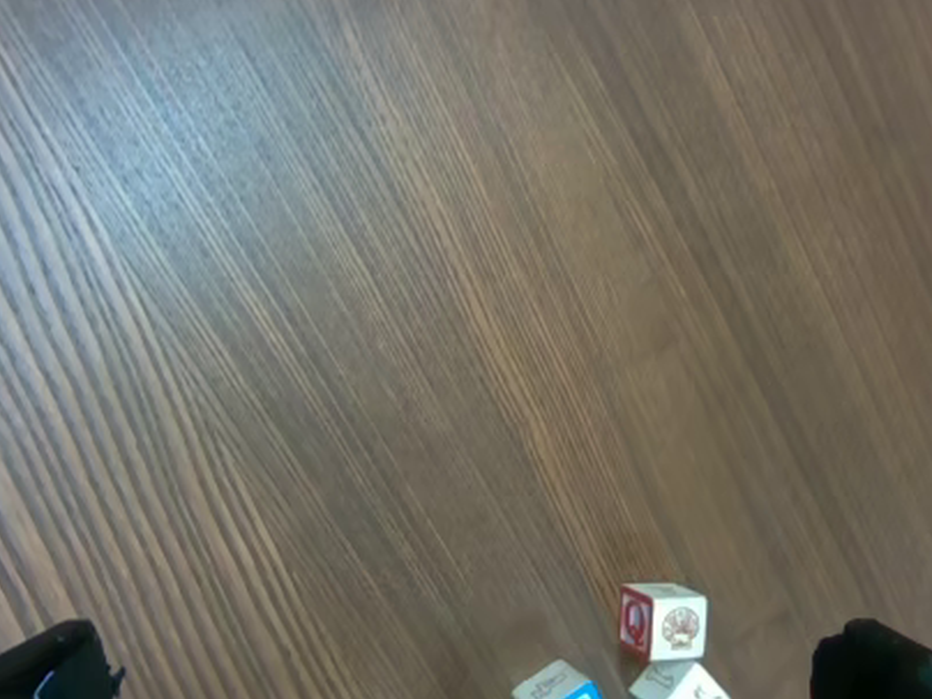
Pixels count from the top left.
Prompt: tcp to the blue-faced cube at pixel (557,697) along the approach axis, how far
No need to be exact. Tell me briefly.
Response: Approx. 17 centimeters.

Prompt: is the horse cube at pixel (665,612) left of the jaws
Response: Nope.

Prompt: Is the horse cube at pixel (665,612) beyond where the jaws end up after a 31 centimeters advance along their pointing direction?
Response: Nope.

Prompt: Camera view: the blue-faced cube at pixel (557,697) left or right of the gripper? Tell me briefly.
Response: My answer: right.

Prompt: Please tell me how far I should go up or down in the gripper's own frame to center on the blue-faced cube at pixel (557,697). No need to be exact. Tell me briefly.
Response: Move 20 centimeters down.

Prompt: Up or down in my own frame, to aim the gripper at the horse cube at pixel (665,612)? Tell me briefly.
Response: Move down.

